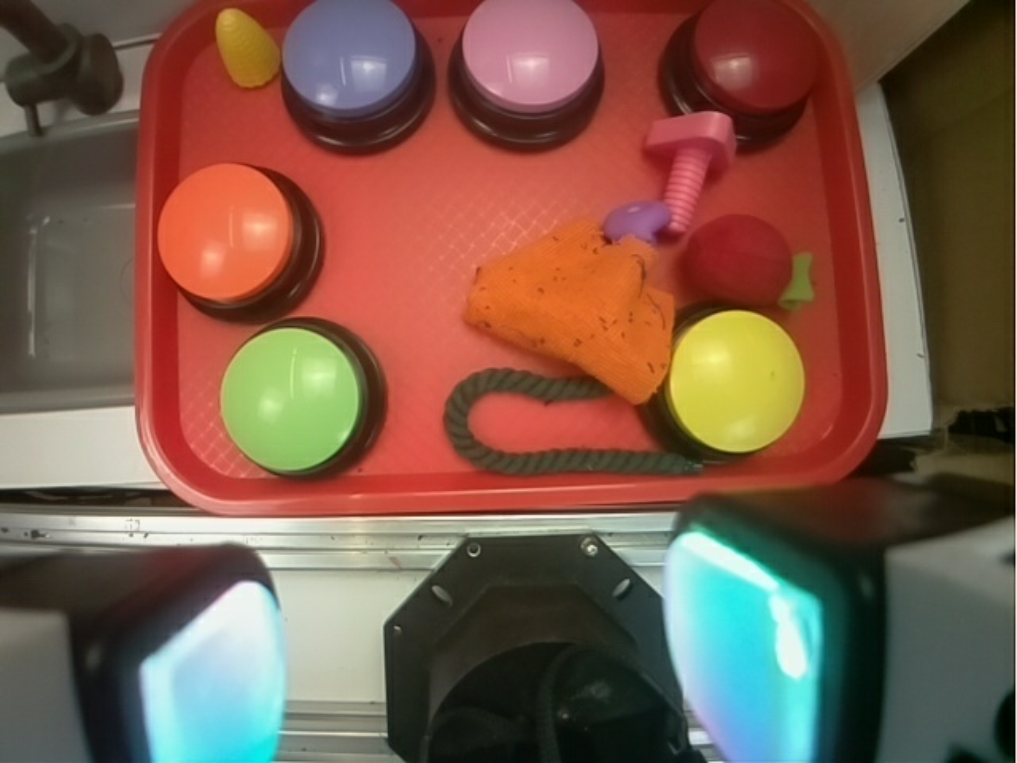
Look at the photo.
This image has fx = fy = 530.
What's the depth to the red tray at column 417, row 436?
About 28.8 centimeters
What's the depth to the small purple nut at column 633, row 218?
About 26.7 centimeters
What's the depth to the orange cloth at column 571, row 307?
About 25.0 centimeters
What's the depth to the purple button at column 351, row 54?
About 26.3 centimeters
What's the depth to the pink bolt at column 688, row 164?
About 27.2 centimeters
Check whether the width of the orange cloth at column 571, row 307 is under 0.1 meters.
Yes
